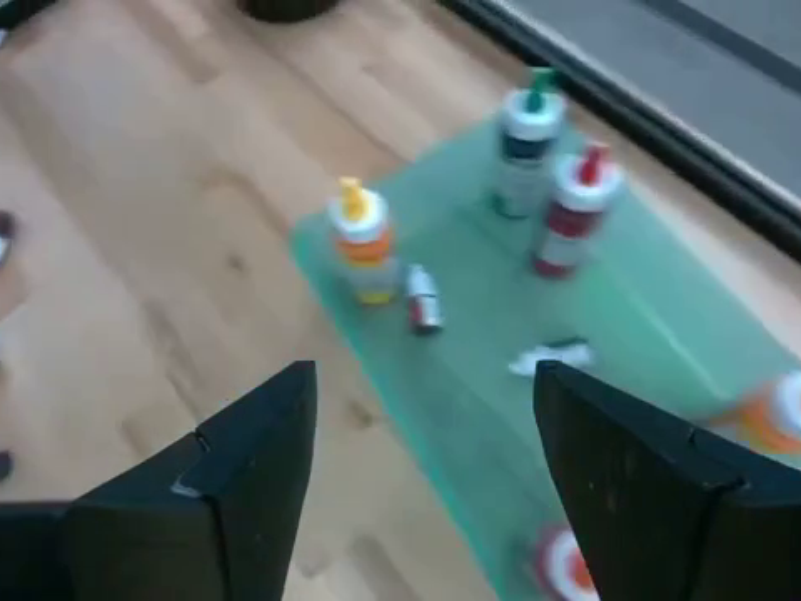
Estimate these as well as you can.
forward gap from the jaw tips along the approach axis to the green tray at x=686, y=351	21 centimetres
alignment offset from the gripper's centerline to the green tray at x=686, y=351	18 centimetres to the right and 9 centimetres down
